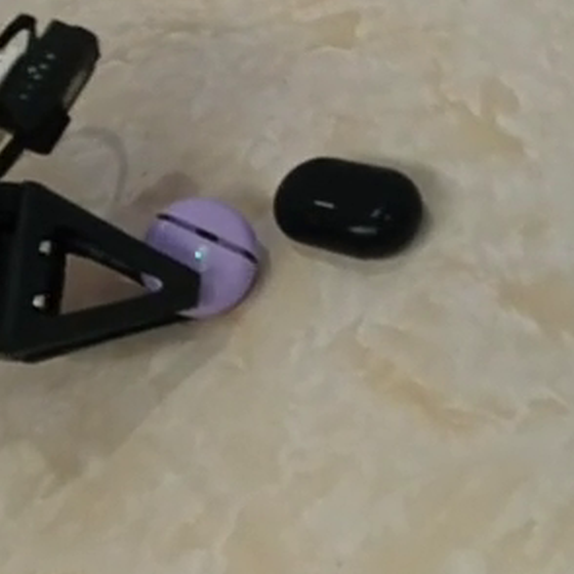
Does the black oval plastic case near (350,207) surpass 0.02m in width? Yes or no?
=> Yes
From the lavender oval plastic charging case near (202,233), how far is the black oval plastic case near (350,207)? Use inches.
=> 2.6
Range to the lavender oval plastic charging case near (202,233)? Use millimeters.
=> 414
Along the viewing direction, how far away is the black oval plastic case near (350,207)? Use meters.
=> 0.386
